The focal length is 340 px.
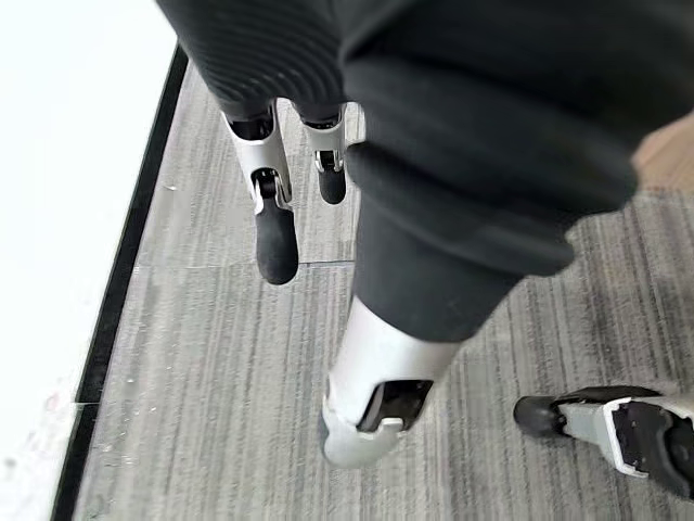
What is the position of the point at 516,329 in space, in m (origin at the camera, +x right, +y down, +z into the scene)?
(0.239, 0.074, 0.507)

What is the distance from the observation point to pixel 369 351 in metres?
0.07

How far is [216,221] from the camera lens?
744 mm

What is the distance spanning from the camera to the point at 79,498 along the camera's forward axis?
622 millimetres

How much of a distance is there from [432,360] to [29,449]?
808mm

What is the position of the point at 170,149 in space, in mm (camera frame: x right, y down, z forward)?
(-467, -329, 863)

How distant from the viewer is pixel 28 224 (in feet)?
1.93

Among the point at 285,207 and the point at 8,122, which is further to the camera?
the point at 8,122

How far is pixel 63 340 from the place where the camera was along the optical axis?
63.2cm

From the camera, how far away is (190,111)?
0.89m

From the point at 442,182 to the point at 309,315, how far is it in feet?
1.88

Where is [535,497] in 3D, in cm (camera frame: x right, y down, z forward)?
(23.3, 28.3, 44.2)

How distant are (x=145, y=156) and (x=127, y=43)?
254 mm

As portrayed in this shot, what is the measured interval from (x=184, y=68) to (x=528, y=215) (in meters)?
1.16

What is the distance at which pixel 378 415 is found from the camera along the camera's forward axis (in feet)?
0.25

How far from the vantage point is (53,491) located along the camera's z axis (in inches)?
23.57

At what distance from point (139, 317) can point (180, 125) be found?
0.50 metres

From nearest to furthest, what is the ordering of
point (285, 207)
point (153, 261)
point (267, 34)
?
point (267, 34) → point (285, 207) → point (153, 261)

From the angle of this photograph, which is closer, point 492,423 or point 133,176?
point 492,423

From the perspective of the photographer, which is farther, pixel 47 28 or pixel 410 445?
pixel 47 28

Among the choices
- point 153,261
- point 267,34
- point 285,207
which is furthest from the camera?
point 153,261

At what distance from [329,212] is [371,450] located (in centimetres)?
60.3

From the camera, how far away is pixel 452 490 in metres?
0.47
